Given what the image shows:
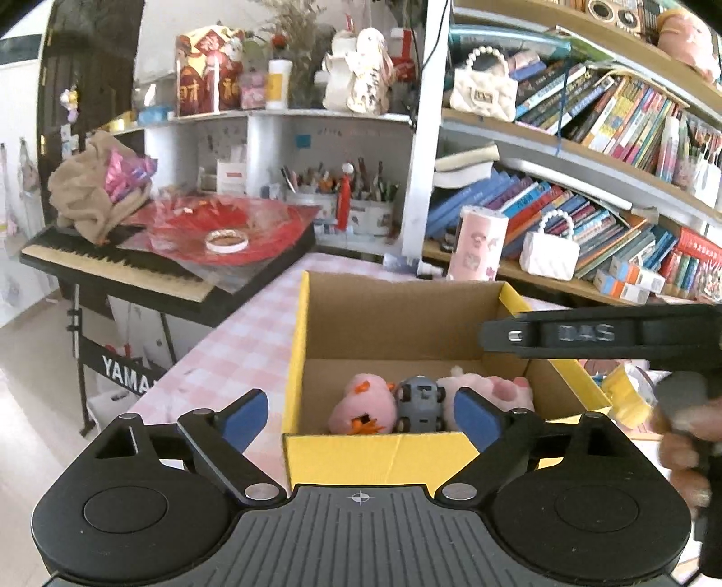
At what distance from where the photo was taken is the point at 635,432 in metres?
0.320

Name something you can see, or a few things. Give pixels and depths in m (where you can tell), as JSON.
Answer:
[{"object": "keyboard piano", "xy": [118, 267], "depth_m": 0.560}, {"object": "pink cylinder", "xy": [479, 244], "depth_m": 0.513}, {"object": "grey toy truck", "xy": [420, 402], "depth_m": 0.297}, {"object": "pink plush paw toy", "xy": [490, 391]}, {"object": "white handbag", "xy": [548, 255], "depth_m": 0.607}, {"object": "yellow cardboard box", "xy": [379, 456], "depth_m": 0.184}]

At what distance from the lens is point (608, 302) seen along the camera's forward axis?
601mm

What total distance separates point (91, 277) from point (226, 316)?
14.86 inches

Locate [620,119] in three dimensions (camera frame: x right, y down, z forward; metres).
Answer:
(0.555, -0.413, 0.474)

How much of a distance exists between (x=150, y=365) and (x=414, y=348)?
47.16 inches

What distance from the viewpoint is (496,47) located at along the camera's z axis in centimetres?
47.2

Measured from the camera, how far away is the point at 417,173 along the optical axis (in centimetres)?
59.2

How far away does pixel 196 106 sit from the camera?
0.639 m

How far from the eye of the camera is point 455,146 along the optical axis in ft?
2.261

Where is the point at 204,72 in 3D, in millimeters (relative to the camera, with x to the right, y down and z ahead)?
(-374, -566, 582)

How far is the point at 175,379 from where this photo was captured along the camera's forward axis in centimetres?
34.7

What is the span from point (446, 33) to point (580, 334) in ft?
2.048

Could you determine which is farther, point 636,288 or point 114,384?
point 114,384

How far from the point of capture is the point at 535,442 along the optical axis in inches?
3.07

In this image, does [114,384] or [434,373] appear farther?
[114,384]

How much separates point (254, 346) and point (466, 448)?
310mm

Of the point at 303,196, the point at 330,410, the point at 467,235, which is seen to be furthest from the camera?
the point at 303,196
